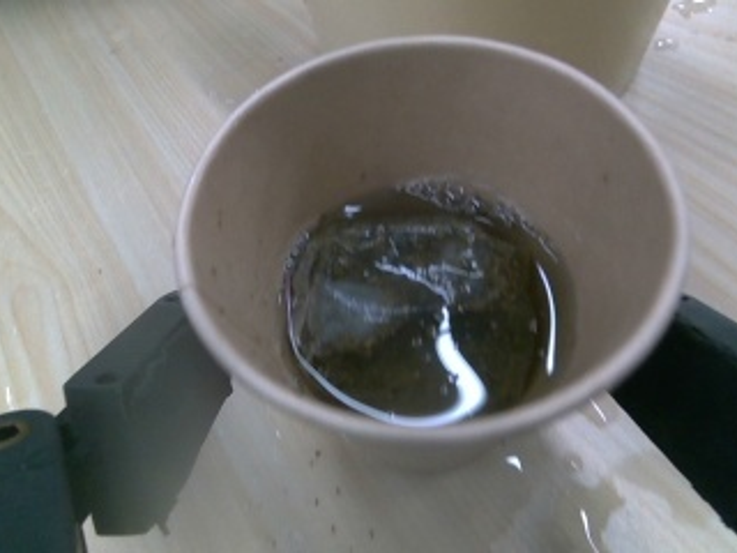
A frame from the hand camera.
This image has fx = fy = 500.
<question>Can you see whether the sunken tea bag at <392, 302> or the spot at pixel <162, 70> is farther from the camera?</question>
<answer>spot at pixel <162, 70></answer>
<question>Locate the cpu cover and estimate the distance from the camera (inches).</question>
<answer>no cpu cover in this image</answer>
